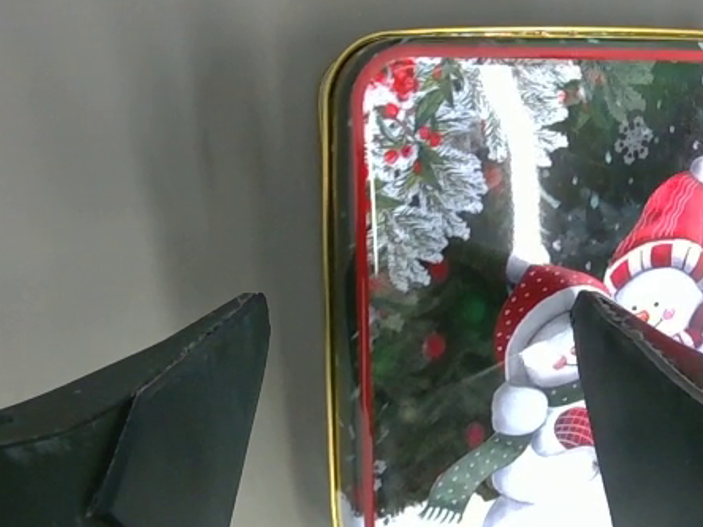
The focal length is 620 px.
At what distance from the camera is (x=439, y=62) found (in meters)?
0.12

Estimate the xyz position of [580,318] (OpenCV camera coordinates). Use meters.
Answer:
(0.052, 0.013, 0.138)

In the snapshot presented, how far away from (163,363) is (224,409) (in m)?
0.02

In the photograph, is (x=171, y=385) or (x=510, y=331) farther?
(x=510, y=331)

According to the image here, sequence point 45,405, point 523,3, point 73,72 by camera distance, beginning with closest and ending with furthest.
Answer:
point 45,405 → point 73,72 → point 523,3

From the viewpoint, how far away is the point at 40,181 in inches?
6.19

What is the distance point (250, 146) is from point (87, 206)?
0.144 feet

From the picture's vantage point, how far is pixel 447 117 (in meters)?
0.12

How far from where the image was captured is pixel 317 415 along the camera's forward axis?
0.665ft

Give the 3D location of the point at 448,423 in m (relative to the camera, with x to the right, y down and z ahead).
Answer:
(0.024, 0.038, 0.150)

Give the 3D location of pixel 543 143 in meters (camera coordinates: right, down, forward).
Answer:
(0.042, -0.026, 0.131)

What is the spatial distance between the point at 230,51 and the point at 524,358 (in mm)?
109

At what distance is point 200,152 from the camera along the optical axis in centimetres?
16.8

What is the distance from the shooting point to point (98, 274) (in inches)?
6.61

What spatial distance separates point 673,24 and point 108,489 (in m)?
0.23

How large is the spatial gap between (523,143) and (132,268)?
0.350 ft

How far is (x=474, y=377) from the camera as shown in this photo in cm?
14.7

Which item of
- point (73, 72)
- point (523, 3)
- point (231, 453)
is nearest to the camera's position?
point (231, 453)

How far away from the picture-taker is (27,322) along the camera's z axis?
0.543 feet

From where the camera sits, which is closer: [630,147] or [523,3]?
[630,147]

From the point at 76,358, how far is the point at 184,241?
0.04 meters

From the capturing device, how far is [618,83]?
0.13 meters
